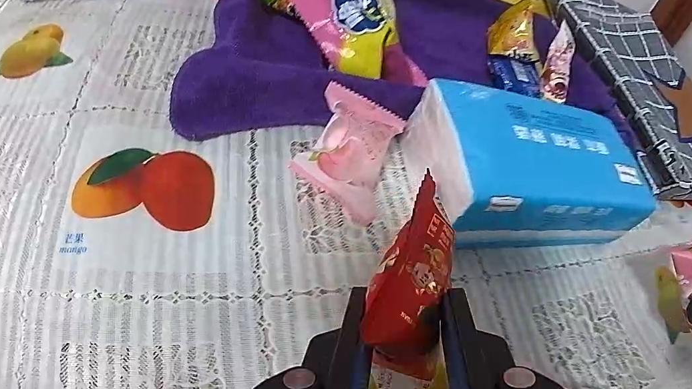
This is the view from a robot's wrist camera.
**If the blue tissue pack started tipping sideways toward the red snack packet near 400,323, which side of the blue tissue pack, right or left as the camera sees it, would need a brace?**
left

**Ranking the objects by how close they appear to the image's bottom edge, closest first, does the red snack packet near 400,323 rank above the blue tissue pack?**
yes

**If the blue tissue pack shifted slightly right in the frame, would the horizontal distance between the blue tissue pack and the pink jelly packet near 344,164 shrink?**
no

**Is `depth(the red snack packet near 400,323) - depth(the blue tissue pack)` negative or positive?**
negative

